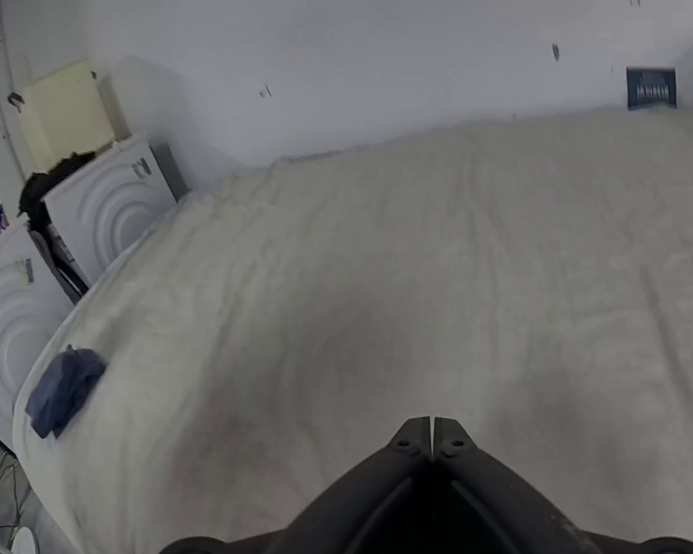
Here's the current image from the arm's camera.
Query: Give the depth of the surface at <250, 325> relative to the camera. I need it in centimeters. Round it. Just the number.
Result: 44
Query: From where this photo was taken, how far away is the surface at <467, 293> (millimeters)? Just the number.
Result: 345
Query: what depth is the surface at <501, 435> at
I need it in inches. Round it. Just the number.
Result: 9
